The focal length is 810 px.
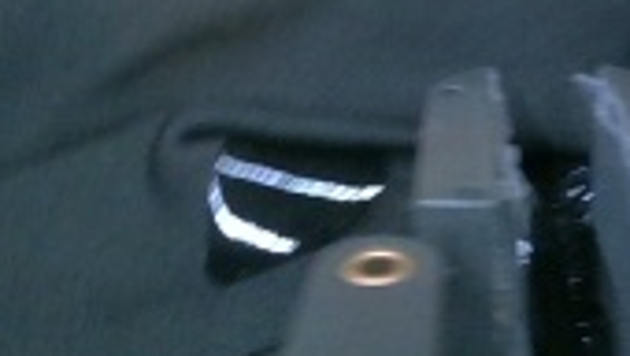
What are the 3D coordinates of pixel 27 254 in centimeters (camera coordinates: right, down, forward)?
(-3.7, 1.0, 12.0)

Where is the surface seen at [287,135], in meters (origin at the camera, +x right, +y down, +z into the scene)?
(-0.004, -0.007, 0.123)

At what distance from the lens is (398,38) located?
0.128 meters

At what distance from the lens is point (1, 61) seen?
14.4 centimetres

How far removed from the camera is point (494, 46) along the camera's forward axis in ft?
0.404

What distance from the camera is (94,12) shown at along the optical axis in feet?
0.471

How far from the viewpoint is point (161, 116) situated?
0.131 metres

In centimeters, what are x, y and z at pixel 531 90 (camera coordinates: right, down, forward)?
(3.3, -1.3, 11.8)

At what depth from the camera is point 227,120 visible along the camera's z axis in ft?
0.414

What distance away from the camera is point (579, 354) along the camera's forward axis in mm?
94

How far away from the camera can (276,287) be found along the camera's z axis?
4.36 inches

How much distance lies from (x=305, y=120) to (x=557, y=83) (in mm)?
38

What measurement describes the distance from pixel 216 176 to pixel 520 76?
0.047m

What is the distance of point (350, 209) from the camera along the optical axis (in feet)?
0.385

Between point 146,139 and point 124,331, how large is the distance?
31mm
